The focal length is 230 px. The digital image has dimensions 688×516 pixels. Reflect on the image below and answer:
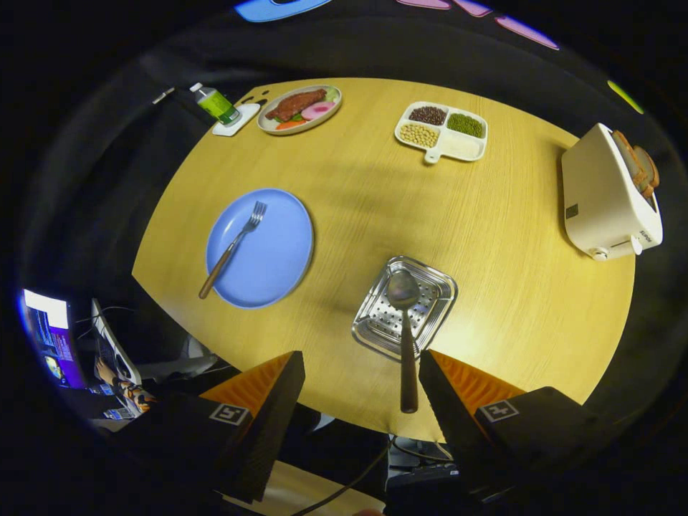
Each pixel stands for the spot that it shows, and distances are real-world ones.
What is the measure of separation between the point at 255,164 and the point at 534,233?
526 millimetres

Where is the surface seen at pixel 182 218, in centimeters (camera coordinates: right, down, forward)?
(-37.7, -10.9, 44.5)

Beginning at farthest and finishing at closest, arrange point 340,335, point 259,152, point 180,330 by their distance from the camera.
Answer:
point 180,330 > point 259,152 > point 340,335

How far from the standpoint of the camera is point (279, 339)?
326mm

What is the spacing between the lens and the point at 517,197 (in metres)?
0.29

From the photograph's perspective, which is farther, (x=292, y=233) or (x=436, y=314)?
(x=292, y=233)

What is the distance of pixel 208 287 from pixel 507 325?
44.3 centimetres

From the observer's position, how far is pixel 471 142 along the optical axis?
1.024 feet

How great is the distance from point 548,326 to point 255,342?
0.45 meters

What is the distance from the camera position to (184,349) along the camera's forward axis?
129.0 cm

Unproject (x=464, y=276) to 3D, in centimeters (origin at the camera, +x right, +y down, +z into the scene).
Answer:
(15.6, 2.7, 27.8)

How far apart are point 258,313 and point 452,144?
448mm

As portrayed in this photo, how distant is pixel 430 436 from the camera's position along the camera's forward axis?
233mm

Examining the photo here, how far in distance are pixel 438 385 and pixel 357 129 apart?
0.47 meters

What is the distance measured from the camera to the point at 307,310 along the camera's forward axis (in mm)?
323

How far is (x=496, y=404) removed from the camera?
0.195 feet

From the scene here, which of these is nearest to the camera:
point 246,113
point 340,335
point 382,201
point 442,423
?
point 442,423

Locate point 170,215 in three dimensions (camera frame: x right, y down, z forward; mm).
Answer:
(-440, -128, 463)

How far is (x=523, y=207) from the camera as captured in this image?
0.917 feet

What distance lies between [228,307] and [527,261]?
47.8 cm

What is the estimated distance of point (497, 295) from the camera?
0.851 ft

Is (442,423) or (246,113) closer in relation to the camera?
(442,423)
